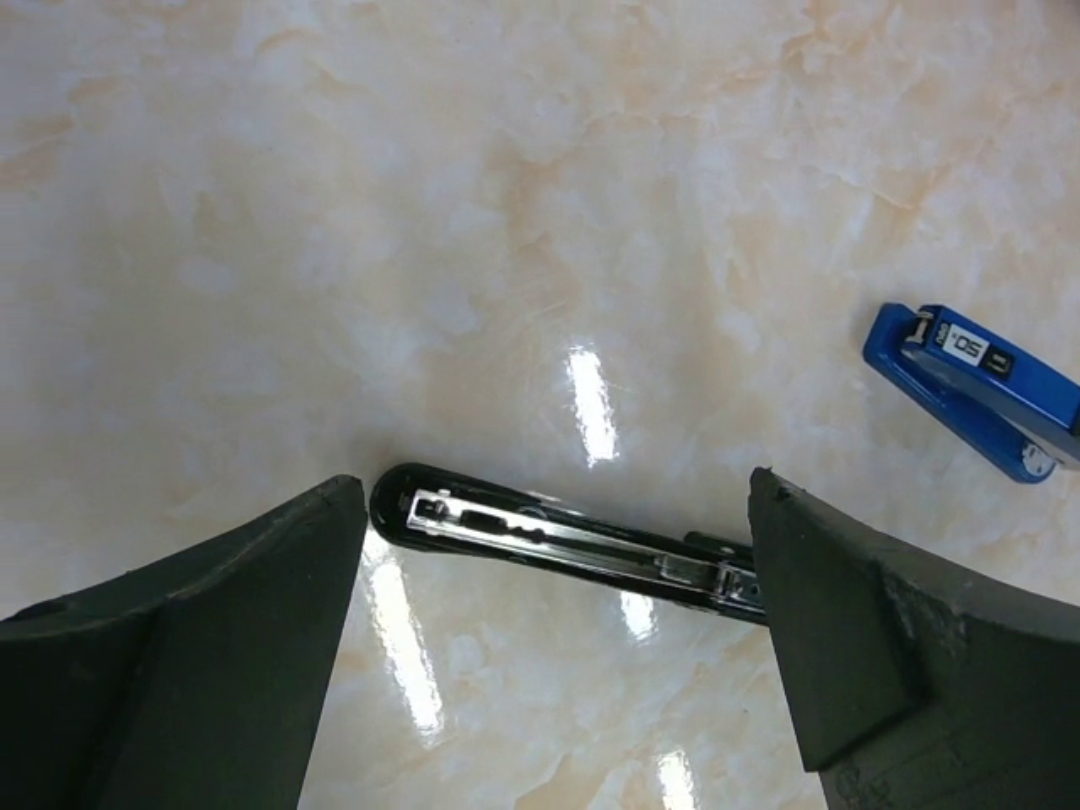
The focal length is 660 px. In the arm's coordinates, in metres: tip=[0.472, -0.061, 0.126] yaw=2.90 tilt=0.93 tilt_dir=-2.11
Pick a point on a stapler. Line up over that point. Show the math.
Stapler: pixel (996, 395)
Where the gripper would land: (453, 457)
Offset right in the image ≈ 0.243 m
Offset up in the image ≈ 0.023 m
Image right, in the arm's axes = (cos(yaw), sin(yaw)) = (cos(2.90), sin(2.90)) = (-0.971, 0.239)
Image up, in the arm's axes = (-sin(yaw), cos(yaw)) = (-0.239, -0.971)
Move = offset right * image right + offset up * image up = 0.243 * (-0.971, 0.239) + 0.023 * (-0.239, -0.971) = (-0.241, 0.036) m
Goal = tip + move = (0.472, -0.061) + (-0.241, 0.036) = (0.231, -0.025) m
Length of the move = sqrt((-0.241)^2 + 0.036^2) = 0.244 m
Lined up already (within 0.02 m)? 0.244 >= 0.02, so no
